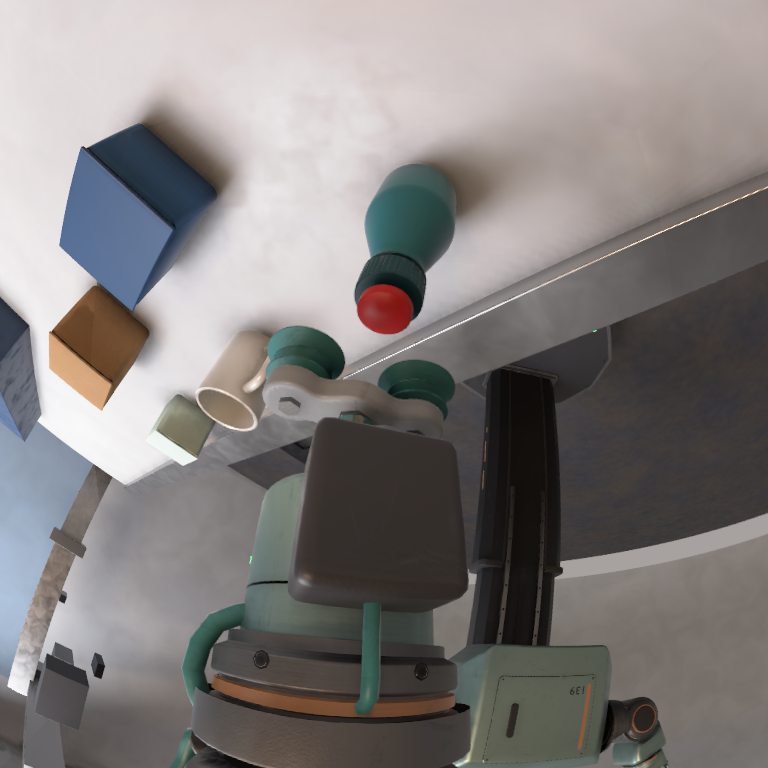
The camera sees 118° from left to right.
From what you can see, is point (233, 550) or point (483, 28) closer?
point (483, 28)

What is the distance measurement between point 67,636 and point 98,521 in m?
1.007

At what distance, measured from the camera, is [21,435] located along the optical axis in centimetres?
88.8

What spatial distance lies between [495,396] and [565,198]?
94.2cm

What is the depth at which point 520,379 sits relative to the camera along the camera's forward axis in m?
1.171

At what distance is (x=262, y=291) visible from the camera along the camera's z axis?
1.229 ft

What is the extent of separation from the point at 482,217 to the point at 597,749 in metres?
0.868

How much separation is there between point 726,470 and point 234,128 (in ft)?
9.936

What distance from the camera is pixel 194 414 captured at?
0.596 m

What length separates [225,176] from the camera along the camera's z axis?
275 mm

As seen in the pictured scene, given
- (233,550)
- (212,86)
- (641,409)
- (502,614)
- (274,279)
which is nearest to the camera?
(212,86)

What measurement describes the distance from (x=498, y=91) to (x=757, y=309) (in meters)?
1.642

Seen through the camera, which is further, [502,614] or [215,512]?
[215,512]

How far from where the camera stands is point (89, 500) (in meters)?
1.576

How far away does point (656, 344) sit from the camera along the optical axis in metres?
1.255

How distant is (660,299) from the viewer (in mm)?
253

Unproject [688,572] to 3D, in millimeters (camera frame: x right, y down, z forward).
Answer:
(3661, 2266, 3018)

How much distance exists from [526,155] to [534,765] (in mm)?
859

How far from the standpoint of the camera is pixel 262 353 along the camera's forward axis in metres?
0.409

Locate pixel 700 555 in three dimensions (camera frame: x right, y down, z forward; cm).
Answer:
(382.9, 207.5, 302.1)

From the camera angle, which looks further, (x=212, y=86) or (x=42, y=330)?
(x=42, y=330)

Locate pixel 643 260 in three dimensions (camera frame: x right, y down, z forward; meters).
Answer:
(0.204, -0.097, 0.233)

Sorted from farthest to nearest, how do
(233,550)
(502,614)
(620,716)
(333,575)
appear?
1. (233,550)
2. (502,614)
3. (620,716)
4. (333,575)
